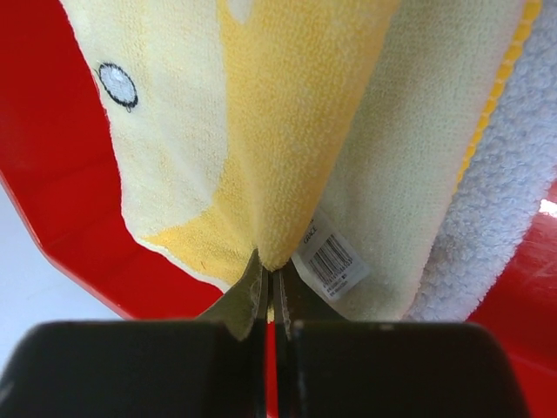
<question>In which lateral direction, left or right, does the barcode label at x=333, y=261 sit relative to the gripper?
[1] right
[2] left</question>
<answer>1</answer>
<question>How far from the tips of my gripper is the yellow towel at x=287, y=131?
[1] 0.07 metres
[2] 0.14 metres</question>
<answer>1</answer>
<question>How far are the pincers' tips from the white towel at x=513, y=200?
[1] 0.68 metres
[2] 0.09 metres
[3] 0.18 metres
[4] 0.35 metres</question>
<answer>2</answer>
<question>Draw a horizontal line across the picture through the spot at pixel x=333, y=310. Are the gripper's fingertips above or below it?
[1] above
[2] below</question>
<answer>1</answer>
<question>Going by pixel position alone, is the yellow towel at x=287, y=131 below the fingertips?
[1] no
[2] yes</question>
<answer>1</answer>
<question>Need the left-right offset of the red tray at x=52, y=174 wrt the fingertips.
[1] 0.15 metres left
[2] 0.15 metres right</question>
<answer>1</answer>
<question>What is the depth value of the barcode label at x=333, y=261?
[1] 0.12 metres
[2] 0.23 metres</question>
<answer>1</answer>
